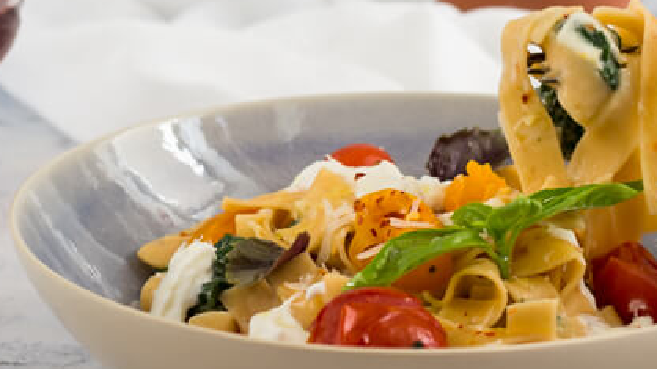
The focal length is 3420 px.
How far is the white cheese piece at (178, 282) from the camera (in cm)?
95.7
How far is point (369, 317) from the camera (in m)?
0.907
